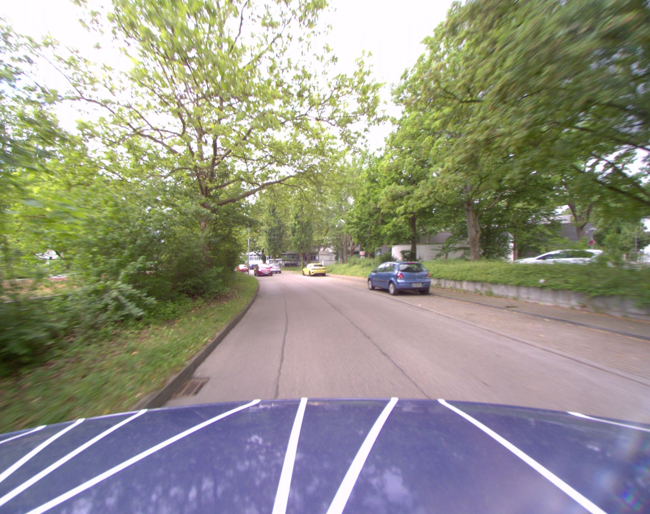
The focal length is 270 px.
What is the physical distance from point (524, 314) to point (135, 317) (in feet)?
34.0

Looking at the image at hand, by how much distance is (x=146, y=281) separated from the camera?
6557 millimetres

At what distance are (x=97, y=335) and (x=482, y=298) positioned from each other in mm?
12106

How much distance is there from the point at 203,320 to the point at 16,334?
3967mm

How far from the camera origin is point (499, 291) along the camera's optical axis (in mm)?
10261

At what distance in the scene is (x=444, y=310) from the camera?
903 cm

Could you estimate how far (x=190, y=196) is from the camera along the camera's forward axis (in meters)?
5.43

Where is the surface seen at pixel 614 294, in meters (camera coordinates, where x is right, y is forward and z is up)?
(6.84, 6.93, -0.91)

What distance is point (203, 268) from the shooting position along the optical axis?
10.0 m

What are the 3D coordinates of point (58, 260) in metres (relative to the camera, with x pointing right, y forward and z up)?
(-6.27, 5.79, -0.07)

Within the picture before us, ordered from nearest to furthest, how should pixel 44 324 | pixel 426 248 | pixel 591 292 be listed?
pixel 44 324 < pixel 591 292 < pixel 426 248

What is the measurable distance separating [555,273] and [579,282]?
141 cm

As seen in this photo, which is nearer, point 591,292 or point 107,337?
point 107,337

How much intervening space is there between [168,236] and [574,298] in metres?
11.2

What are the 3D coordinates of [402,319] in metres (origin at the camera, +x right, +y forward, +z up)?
(2.21, 7.95, -1.82)

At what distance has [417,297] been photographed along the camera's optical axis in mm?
12294

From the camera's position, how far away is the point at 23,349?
305cm

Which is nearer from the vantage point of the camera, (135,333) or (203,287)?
(135,333)

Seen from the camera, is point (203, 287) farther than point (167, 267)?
Yes

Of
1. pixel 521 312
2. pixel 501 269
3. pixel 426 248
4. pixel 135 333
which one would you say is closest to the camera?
pixel 135 333

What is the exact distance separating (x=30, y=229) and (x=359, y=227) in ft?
68.9

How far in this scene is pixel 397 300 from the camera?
11.6 metres

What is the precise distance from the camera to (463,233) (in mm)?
19487
